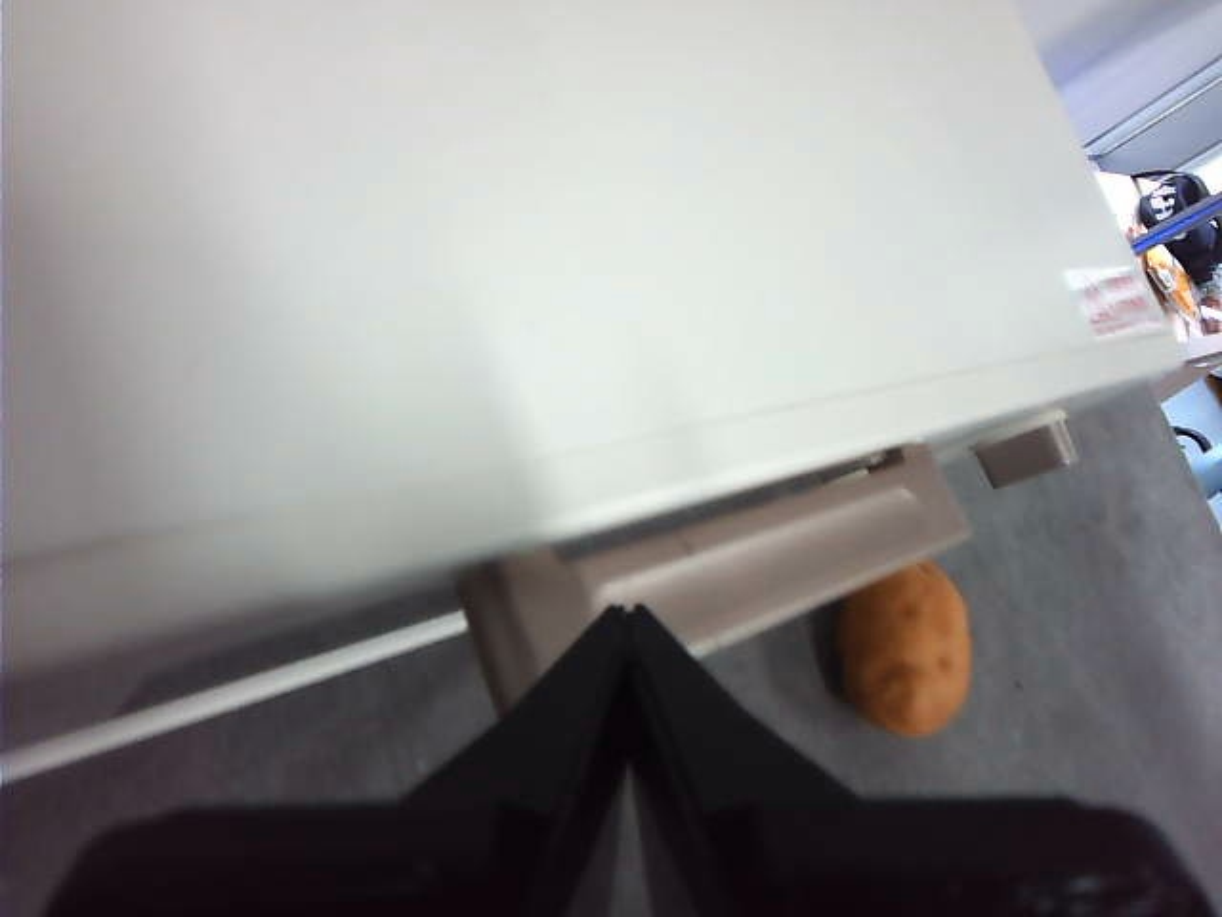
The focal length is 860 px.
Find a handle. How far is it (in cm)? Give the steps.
Position in the image: (764, 554)
Opposite edges: (700, 521), (735, 638)
Size in the image = sqrt((735 - 700)^2 + (638 - 521)^2) = 122 px
Actual size ≈ 2.3 cm
Depth = focal length * actual size / size in the image = 860 * 2.3 / 122 = 16.2 cm
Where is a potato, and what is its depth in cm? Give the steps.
Position in the image: (904, 650)
Opposite edges: (842, 658), (971, 643)
Size in the image = sqrt((971 - 842)^2 + (658 - 643)^2) = 130 px
Actual size ≈ 6.1 cm
Depth = focal length * actual size / size in the image = 860 * 6.1 / 130 = 40.4 cm
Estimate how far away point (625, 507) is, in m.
0.144
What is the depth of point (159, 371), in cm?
10.9
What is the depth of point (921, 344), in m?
0.206
